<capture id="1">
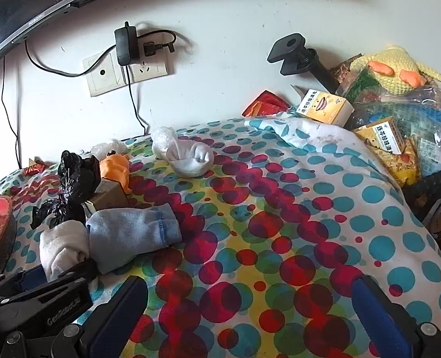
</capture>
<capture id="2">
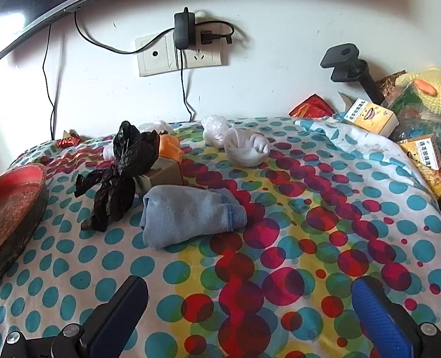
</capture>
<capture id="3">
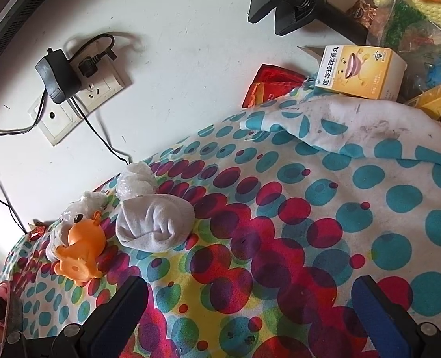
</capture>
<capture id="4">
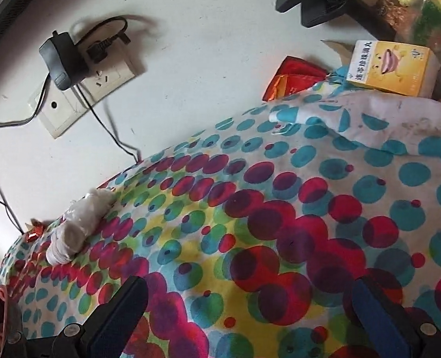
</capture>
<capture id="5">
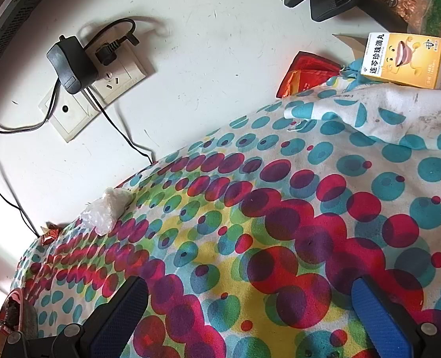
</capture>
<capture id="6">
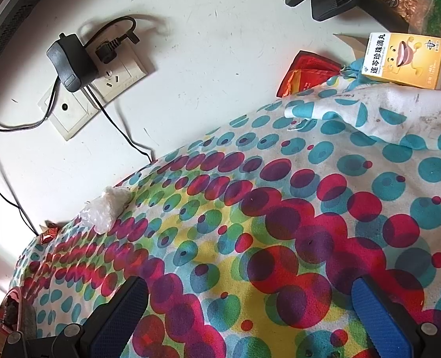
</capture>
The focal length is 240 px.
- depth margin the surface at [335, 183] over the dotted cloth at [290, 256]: 2.2 cm
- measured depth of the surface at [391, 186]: 13.1 cm
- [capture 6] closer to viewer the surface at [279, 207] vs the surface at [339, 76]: the surface at [279, 207]
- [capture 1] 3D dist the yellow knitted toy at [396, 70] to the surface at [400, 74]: 1.1 cm
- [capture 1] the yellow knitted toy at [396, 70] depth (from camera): 30.0 cm
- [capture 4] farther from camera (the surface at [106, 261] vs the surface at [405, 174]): the surface at [106, 261]
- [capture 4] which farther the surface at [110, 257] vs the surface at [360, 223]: the surface at [110, 257]
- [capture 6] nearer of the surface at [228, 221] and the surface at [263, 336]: the surface at [263, 336]
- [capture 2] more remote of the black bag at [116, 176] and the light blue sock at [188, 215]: the black bag
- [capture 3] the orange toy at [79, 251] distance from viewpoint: 20.7 cm
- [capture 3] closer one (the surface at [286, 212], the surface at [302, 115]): the surface at [286, 212]
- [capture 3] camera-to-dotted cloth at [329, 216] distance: 14.6 cm
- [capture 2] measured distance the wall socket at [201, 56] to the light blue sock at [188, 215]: 35.0 cm
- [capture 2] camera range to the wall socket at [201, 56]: 43.3 cm
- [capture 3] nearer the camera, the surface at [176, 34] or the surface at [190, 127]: the surface at [176, 34]
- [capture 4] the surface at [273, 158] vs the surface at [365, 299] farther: the surface at [273, 158]
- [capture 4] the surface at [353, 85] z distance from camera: 21.1 cm
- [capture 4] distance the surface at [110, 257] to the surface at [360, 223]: 23.1 cm
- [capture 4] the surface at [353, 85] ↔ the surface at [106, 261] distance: 31.4 cm
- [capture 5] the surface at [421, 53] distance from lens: 12.9 cm
